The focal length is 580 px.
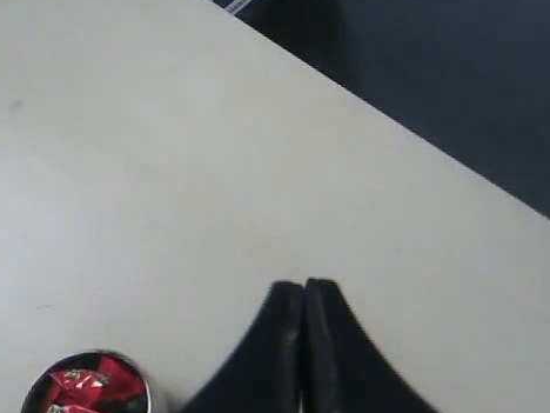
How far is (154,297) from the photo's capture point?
421 millimetres

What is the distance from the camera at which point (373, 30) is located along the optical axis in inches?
33.20

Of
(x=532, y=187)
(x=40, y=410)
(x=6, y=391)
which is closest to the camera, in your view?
(x=40, y=410)

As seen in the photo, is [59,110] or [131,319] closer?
[131,319]

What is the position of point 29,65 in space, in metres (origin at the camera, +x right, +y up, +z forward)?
(-0.211, 0.122, 0.509)

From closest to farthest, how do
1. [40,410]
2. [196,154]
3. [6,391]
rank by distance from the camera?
[40,410] < [6,391] < [196,154]

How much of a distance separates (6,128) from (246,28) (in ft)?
0.73

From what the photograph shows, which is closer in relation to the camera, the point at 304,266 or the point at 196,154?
the point at 304,266

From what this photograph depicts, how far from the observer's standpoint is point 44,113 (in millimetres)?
487

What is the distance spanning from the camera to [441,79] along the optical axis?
2.670ft

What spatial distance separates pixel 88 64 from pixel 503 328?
0.40 metres

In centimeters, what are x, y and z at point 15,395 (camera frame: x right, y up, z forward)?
(-16.3, -11.9, 38.9)

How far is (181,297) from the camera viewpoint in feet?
1.39

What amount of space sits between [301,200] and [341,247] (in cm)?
5.0

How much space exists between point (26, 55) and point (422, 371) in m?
0.41

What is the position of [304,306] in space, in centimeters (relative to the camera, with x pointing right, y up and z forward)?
(0.5, -1.7, 10.3)

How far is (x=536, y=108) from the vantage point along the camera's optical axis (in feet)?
2.36

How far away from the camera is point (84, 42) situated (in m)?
0.52

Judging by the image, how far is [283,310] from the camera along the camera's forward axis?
10.2 cm

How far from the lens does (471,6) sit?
0.68 meters

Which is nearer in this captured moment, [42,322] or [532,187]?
[42,322]

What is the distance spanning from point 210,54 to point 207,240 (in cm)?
18.3

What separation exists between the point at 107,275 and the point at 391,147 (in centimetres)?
24.8
